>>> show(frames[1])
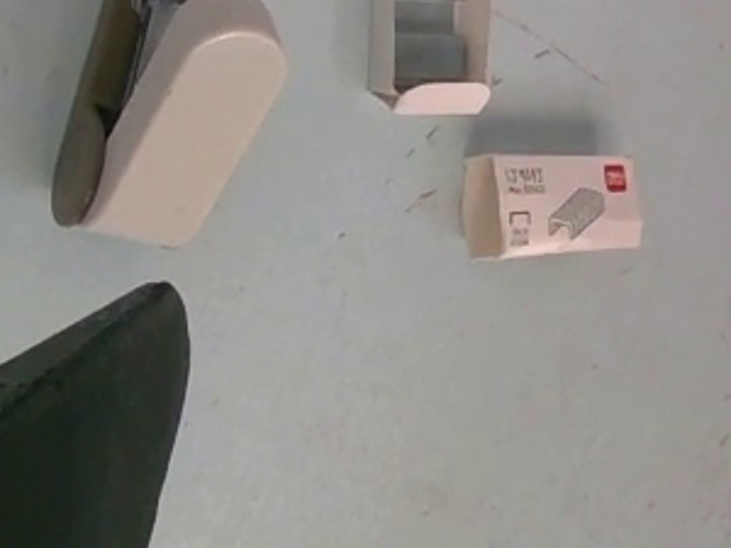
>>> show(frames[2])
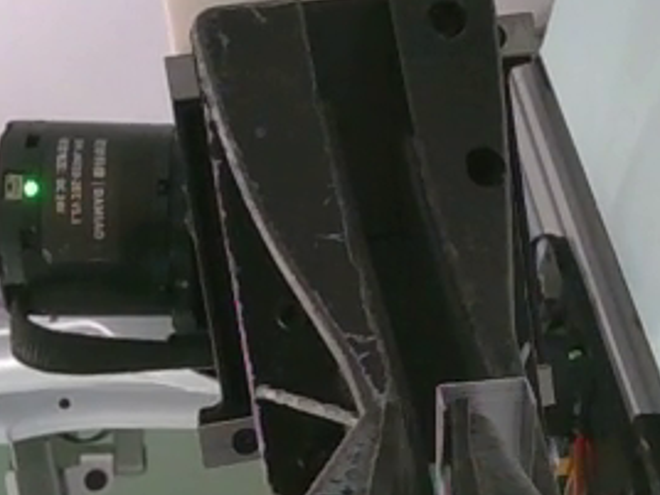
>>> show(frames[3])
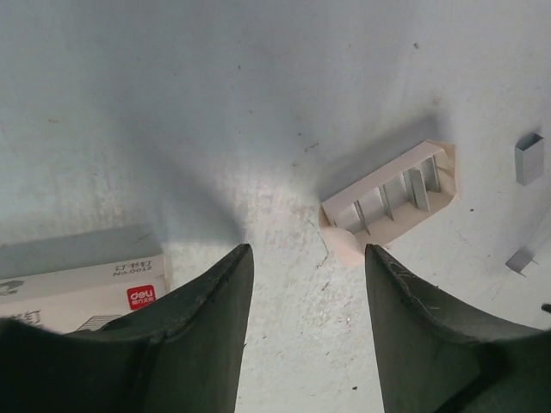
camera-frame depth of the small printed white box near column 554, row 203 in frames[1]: 30.3 centimeters
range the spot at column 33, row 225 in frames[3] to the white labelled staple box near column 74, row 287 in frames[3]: 2.3 centimeters
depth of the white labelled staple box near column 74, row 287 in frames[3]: 12.5 centimeters
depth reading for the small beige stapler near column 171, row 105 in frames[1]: 21.1 centimeters
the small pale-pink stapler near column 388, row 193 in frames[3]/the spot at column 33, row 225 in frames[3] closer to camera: the spot at column 33, row 225 in frames[3]
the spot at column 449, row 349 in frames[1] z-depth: 32.2 centimeters
